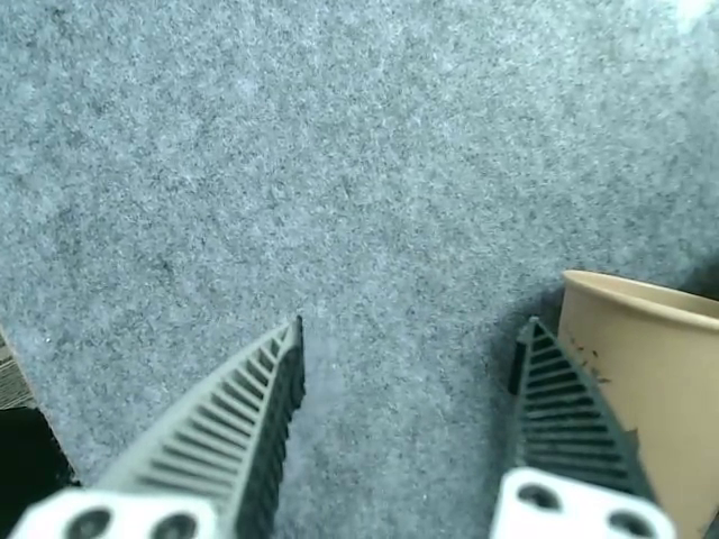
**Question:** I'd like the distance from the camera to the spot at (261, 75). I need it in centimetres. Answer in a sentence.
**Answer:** The estimated depth of the spot at (261, 75) from the camera is 18.4 centimetres.

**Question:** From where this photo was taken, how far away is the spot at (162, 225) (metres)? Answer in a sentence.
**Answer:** The estimated depth of the spot at (162, 225) from the camera is 0.191 metres.

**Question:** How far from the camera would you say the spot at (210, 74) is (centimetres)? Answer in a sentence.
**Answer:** The distance between the lens and the spot at (210, 74) is 18.5 centimetres.

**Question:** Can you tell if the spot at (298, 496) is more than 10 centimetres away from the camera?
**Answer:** Yep

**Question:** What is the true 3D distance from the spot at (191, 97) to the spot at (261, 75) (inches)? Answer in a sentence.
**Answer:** The spot at (191, 97) and the spot at (261, 75) sit about 1.0 inches from each other.

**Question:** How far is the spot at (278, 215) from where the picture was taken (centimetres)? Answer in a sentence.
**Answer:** In this image, the depth of the spot at (278, 215) is roughly 18.9 centimetres.

